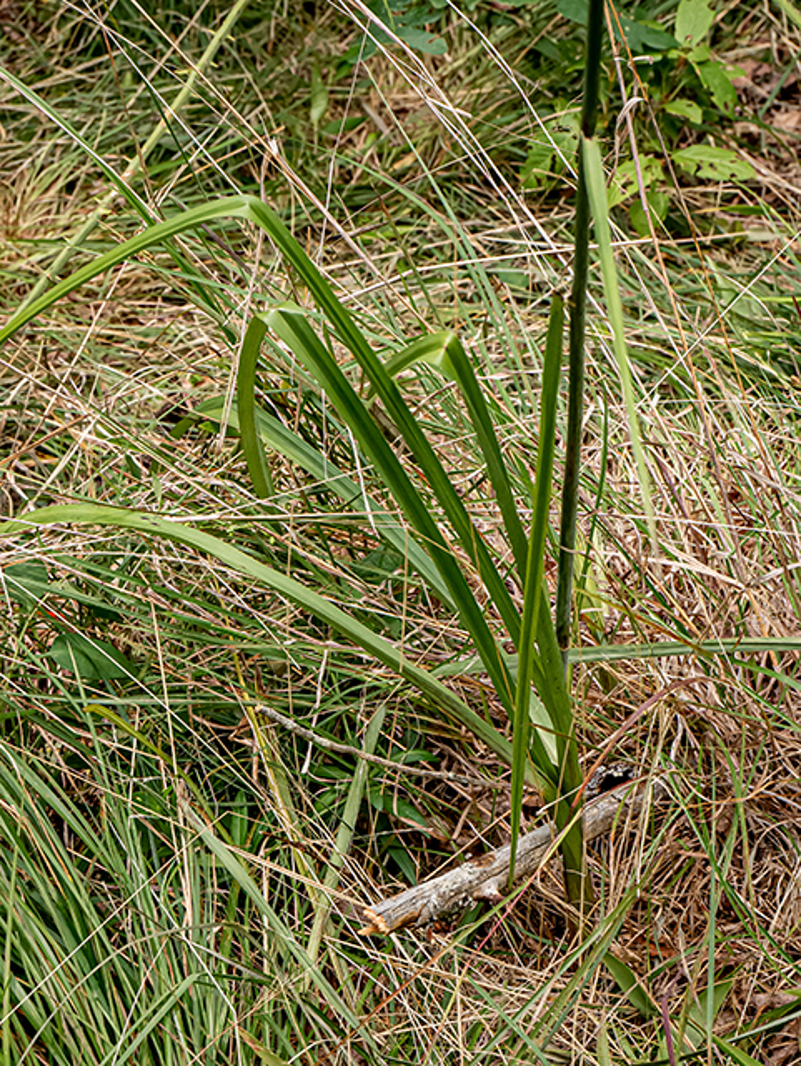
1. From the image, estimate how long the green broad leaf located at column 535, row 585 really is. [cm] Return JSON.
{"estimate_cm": 35.6}
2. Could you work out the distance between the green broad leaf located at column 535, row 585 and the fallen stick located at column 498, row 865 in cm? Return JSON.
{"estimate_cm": 28.4}
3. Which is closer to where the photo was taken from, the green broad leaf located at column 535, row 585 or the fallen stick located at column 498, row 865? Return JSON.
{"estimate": "green broad leaf"}
